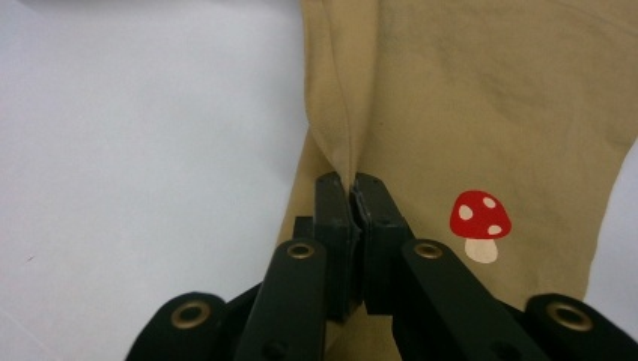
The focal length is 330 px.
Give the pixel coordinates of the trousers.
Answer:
(482, 97)

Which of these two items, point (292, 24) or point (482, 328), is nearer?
point (482, 328)

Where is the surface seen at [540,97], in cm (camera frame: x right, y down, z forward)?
(9.9, -3.7, 14.4)

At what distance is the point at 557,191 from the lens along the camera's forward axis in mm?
119

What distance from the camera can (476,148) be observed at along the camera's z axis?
0.132 meters

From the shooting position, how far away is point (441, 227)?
4.53 inches

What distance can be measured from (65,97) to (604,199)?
21.7cm

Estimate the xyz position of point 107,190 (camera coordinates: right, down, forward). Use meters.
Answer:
(-0.078, 0.004, 0.121)

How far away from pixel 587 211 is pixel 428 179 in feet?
0.181

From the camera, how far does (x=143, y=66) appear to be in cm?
14.1

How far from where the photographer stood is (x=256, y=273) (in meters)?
0.113

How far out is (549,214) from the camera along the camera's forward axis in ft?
0.376

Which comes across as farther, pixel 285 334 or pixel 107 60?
pixel 107 60

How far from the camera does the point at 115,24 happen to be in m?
0.148

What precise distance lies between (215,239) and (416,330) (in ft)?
0.252

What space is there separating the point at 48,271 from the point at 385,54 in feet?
0.509

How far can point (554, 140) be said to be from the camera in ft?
0.433

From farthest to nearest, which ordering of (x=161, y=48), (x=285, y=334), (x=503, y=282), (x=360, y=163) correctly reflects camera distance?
(x=161, y=48) → (x=360, y=163) → (x=503, y=282) → (x=285, y=334)
